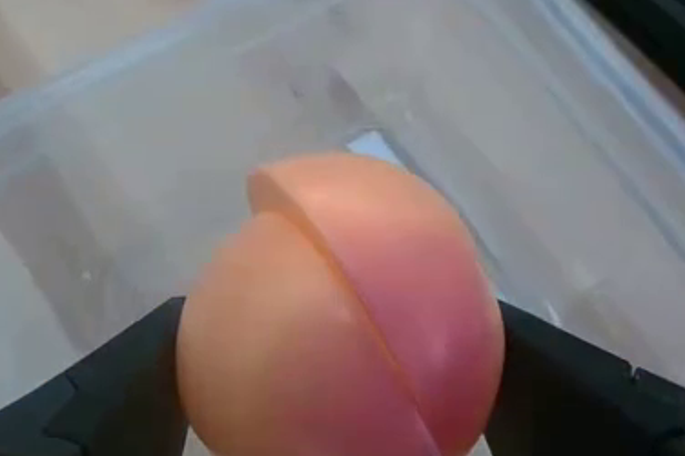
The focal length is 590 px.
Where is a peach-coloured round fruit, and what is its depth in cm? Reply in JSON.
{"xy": [339, 342], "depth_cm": 7.3}
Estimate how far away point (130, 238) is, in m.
0.203
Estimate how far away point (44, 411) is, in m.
0.064
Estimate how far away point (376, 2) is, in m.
0.228
